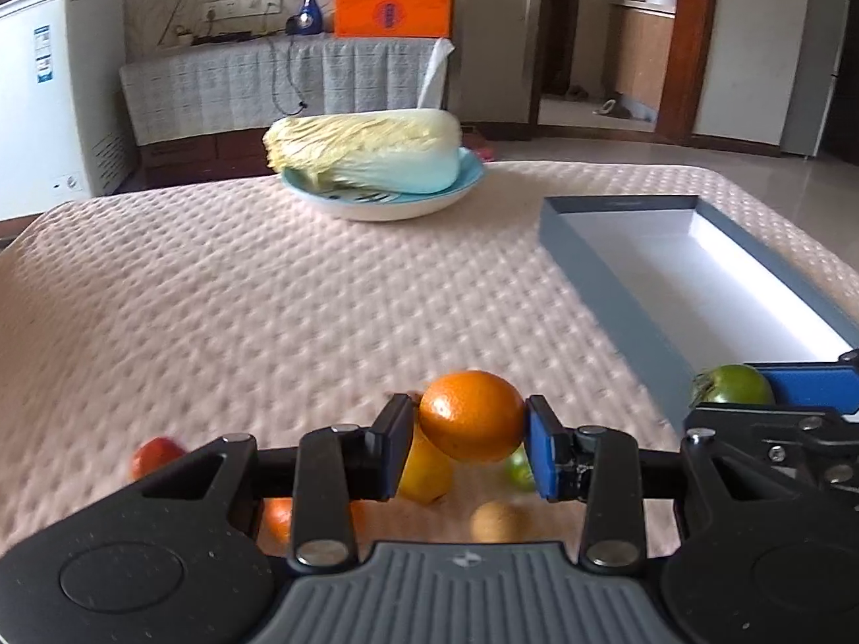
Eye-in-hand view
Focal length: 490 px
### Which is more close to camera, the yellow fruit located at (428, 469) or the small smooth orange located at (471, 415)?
the small smooth orange

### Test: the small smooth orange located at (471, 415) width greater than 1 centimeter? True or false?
true

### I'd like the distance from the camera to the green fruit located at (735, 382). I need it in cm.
14.8 centimeters

